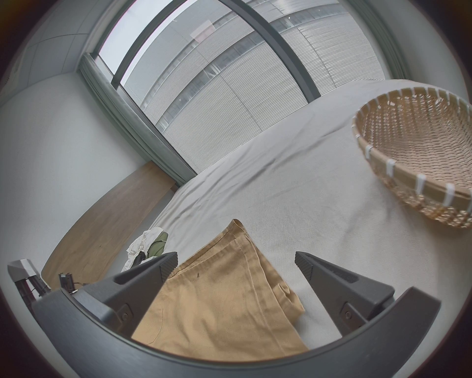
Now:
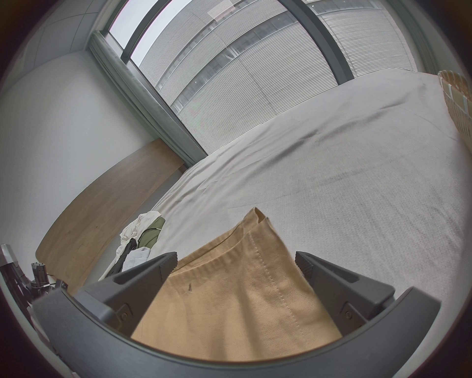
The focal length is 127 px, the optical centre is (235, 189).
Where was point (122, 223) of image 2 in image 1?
[123, 242]
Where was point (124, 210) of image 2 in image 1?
[124, 229]
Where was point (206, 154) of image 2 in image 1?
[196, 174]
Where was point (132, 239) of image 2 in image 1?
[141, 252]
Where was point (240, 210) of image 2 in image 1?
[225, 218]
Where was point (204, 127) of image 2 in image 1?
[192, 149]
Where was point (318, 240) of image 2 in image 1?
[263, 228]
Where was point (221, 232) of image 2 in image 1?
[215, 233]
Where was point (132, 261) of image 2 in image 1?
hidden
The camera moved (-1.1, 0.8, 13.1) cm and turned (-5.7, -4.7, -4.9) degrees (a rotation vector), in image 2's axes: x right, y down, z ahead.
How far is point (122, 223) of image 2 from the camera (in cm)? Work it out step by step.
Same point in image 1: (123, 242)
Lens distortion: too large to triangulate
Estimated depth: about 69.7 cm
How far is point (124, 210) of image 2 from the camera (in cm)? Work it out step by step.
Same point in image 1: (124, 229)
Lens distortion: too large to triangulate
Estimated depth: about 73.9 cm
